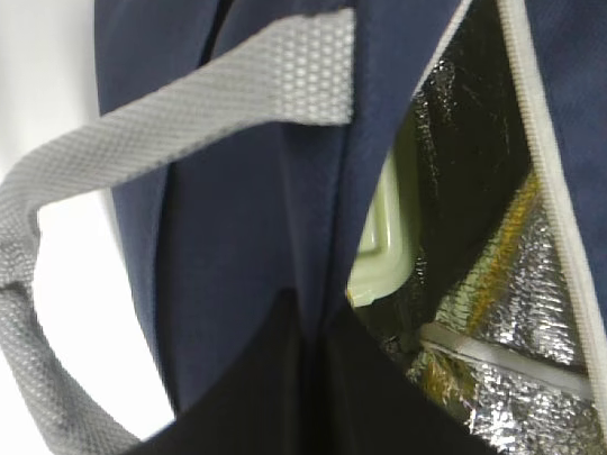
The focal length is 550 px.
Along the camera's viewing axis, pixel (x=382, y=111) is 9.7 cm out.
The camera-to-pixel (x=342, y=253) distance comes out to 10.4 cm.
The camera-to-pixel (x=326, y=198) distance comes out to 10.1 cm.
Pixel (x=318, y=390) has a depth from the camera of 9.9 cm.
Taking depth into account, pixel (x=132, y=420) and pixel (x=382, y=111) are 27.2 cm apart.
